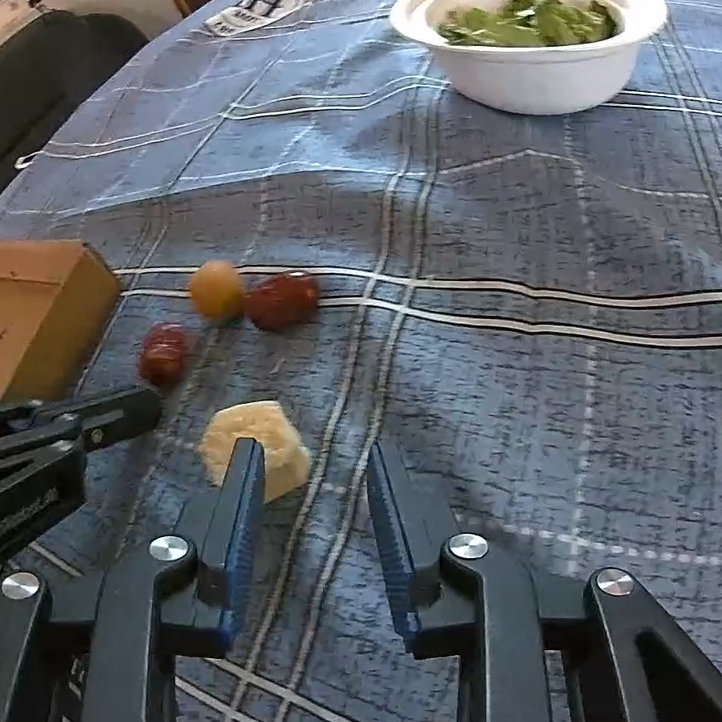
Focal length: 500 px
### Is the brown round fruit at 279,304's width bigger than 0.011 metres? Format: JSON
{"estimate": true}

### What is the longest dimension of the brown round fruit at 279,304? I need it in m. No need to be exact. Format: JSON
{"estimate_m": 0.03}

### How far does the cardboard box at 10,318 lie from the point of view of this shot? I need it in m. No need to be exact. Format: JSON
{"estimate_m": 0.30}

